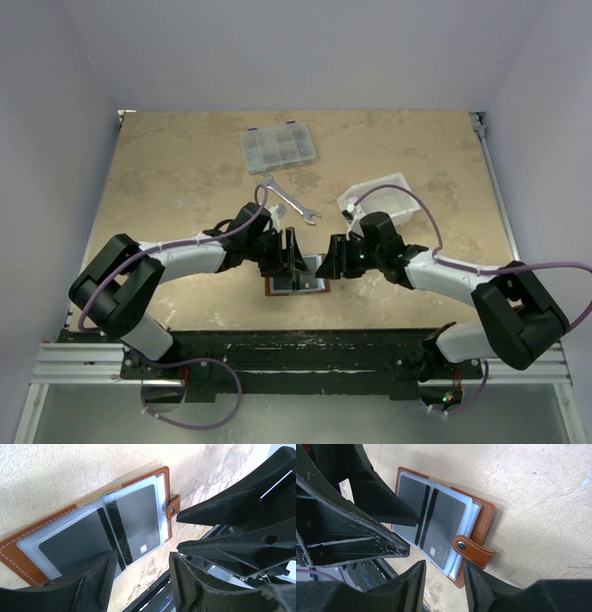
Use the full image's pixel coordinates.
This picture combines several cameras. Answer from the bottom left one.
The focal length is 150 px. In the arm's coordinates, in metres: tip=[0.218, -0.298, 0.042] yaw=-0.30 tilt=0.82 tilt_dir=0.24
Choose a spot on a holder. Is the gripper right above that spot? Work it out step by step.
Holder: at (21, 549)
Spot straight below the gripper: (128, 544)
Error right in the picture ≈ -0.085 m
Error up in the picture ≈ 0.030 m (as if seen from straight overhead; perspective puts the point's pixel below the landing spot)
Picture right, in the arm's axes = (cos(yaw), sin(yaw)) = (cos(-0.30), sin(-0.30)) = (0.955, -0.296)
Picture up, in the arm's axes = (-sin(yaw), cos(yaw)) = (0.296, 0.955)
Move = error right × picture right + error up × picture up = -0.085 × (0.955, -0.296) + 0.030 × (0.296, 0.955) = (-0.072, 0.054) m
Goal = tip + move = (0.218, -0.298) + (-0.072, 0.054) = (0.146, -0.244) m
Length of the move = √((-0.072)² + 0.054²) = 0.090 m
Lined up (within 0.02 m)? 0.090 ≥ 0.02, so no
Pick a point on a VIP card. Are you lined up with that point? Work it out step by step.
VIP card: at (138, 521)
Spot straight below the gripper: (128, 544)
Error right in the picture ≈ 0.013 m
Error up in the picture ≈ 0.024 m
Picture right, in the arm's axes = (cos(yaw), sin(yaw)) = (cos(-0.30), sin(-0.30)) = (0.955, -0.296)
Picture up, in the arm's axes = (-sin(yaw), cos(yaw)) = (0.296, 0.955)
Move = error right × picture right + error up × picture up = 0.013 × (0.955, -0.296) + 0.024 × (0.296, 0.955) = (0.020, 0.019) m
Goal = tip + move = (0.218, -0.298) + (0.020, 0.019) = (0.238, -0.279) m
Length of the move = √(0.020² + 0.019²) = 0.028 m
Lined up (within 0.02 m)? 0.028 ≥ 0.02, so no
